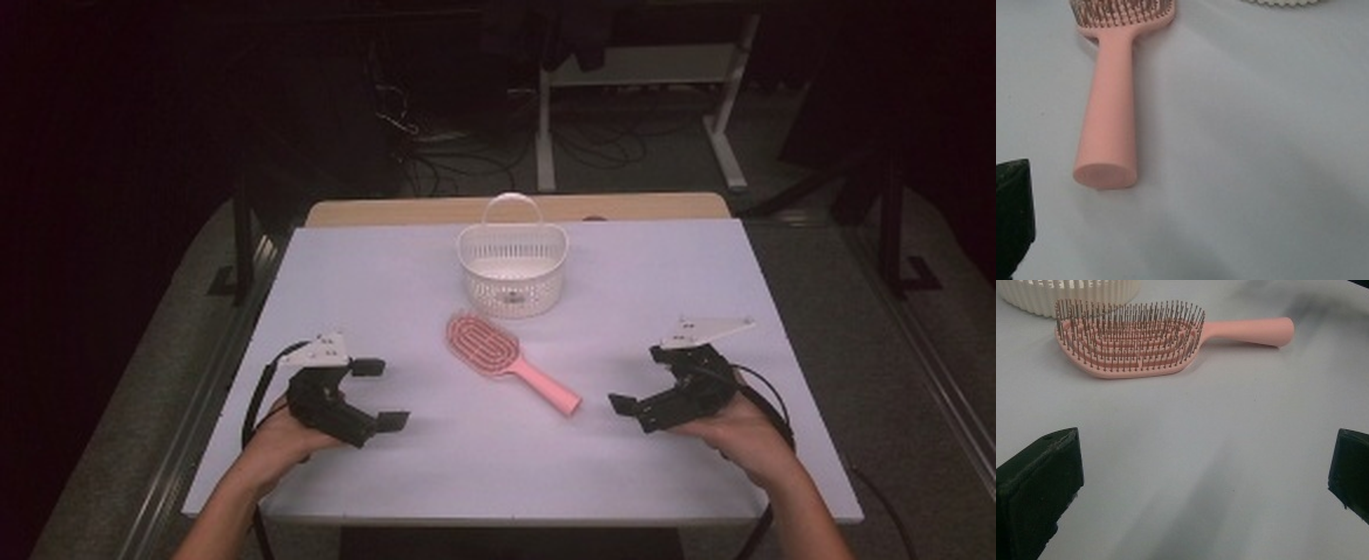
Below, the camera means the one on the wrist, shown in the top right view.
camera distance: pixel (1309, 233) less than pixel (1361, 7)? Yes
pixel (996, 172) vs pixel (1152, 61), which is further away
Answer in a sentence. Of pixel (996, 172) and pixel (1152, 61), the camera is farther from pixel (1152, 61).
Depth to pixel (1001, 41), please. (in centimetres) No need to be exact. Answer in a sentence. From the lens, pixel (1001, 41) is about 26cm away.
